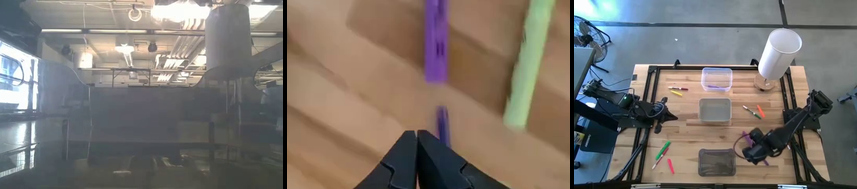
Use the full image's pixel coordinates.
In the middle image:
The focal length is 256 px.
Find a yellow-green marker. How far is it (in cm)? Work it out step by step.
Location: (530, 44)
Edge pixels: (521, 44), (543, 49)
Size in pixels = √((543 - 521)² + (49 - 44)²) = 23 px
Actual size ≈ 1.8 cm
Depth = focal length · actual size / size in pixels = 256 · 1.8 / 23 = 20.0 cm
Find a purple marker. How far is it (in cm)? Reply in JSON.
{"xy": [436, 18], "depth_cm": 19.7}
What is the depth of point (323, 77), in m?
0.228
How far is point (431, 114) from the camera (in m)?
0.234
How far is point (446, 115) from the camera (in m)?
0.233
